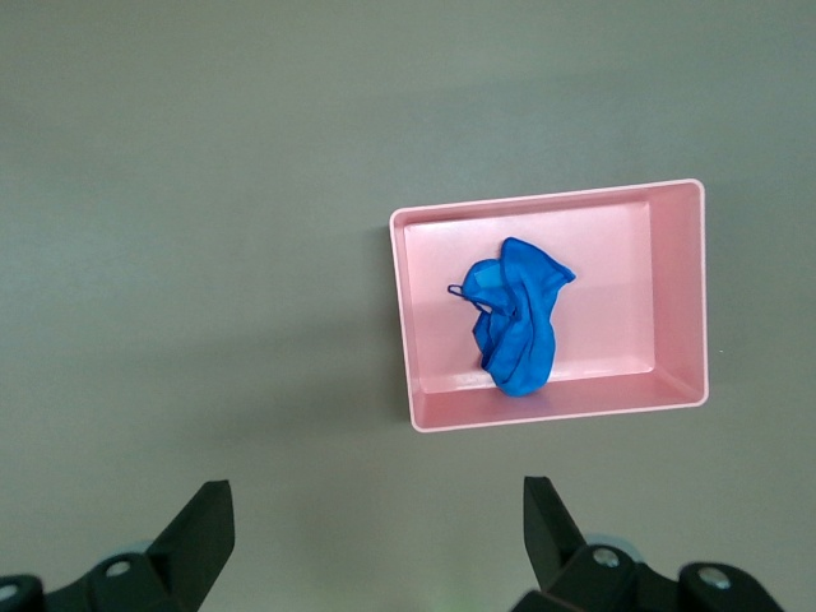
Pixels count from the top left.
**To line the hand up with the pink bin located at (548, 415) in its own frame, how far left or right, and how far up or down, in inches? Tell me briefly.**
It's 6.6 inches to the right and 4.1 inches down.

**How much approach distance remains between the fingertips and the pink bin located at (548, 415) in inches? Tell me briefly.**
Approx. 14.9 inches.

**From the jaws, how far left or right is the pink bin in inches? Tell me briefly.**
Should be 6.6 inches to the right.

